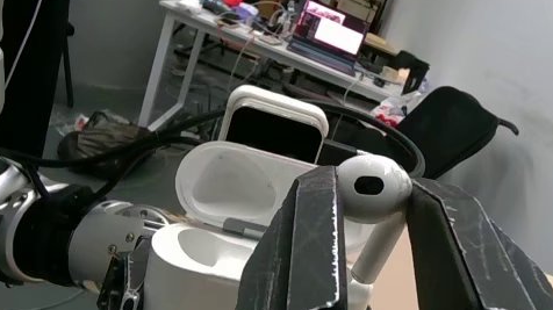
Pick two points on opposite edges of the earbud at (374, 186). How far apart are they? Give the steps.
Actual span ≈ 1.5 cm
Edges: (368, 155), (382, 219)
Apparent span = √((382 - 368)² + (219 - 155)²) = 66 px
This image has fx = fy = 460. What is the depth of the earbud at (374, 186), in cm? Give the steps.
Depth = focal length × actual span / apparent span = 460 × 1.5 / 66 = 10.5 cm
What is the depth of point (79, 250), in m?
0.272
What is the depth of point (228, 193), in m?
0.186
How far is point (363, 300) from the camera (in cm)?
14.9
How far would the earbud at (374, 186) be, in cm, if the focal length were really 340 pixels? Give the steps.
Depth = focal length × actual span / apparent span = 340 × 1.5 / 66 = 7.7 cm
